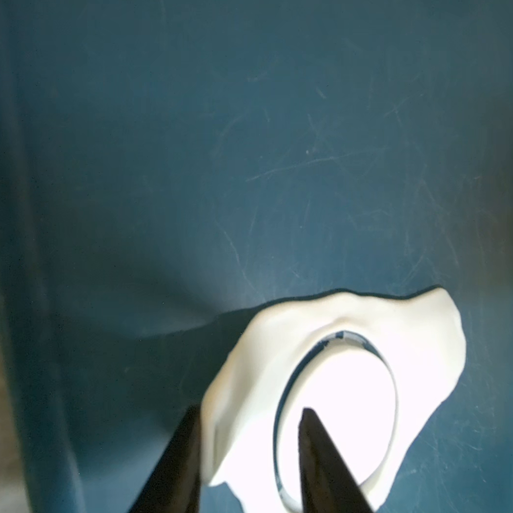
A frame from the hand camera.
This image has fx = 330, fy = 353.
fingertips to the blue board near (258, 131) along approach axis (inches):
2.1
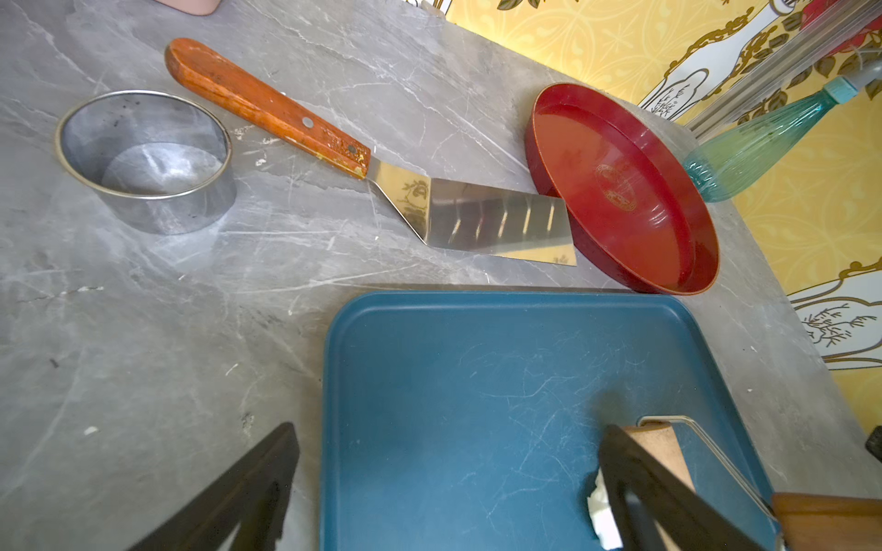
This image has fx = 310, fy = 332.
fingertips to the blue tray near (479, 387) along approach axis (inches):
3.7
